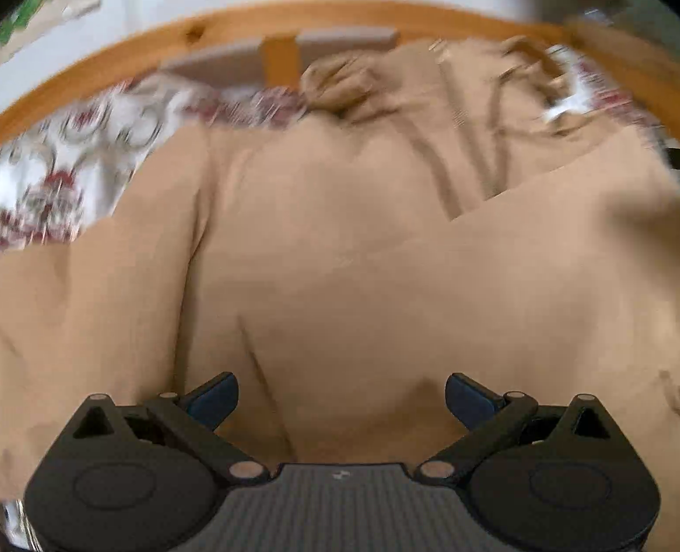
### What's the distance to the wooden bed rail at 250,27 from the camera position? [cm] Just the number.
34.8

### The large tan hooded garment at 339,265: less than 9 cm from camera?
no

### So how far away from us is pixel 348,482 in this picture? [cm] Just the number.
5.4

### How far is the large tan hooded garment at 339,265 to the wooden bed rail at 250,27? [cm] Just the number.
39.1

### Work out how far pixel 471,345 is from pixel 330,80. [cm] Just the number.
31.0

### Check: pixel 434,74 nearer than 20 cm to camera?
no

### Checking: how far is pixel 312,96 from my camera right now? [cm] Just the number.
32.5

